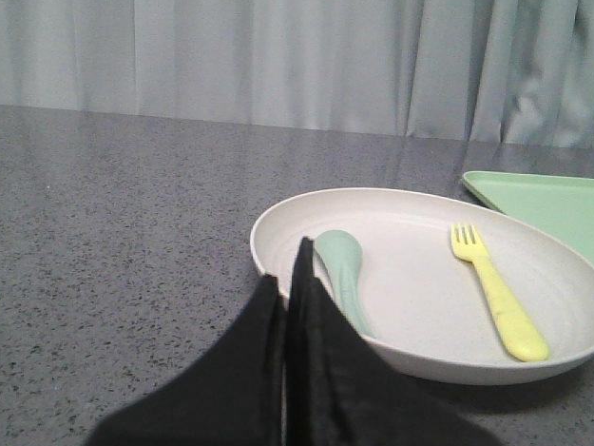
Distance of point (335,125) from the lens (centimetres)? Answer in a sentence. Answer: Point (335,125) is at a depth of 78.0 cm.
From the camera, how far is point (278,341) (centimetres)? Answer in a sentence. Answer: From the lens, point (278,341) is about 10.0 cm away.
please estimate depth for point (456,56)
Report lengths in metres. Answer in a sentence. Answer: The z-distance from the camera to point (456,56) is 0.731 m.
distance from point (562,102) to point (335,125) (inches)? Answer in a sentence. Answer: Point (335,125) lies at a distance from point (562,102) of about 15.1 in.
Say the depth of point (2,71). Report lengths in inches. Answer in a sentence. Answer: The distance from the camera to point (2,71) is 28.1 in.
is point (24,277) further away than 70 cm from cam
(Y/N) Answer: N.
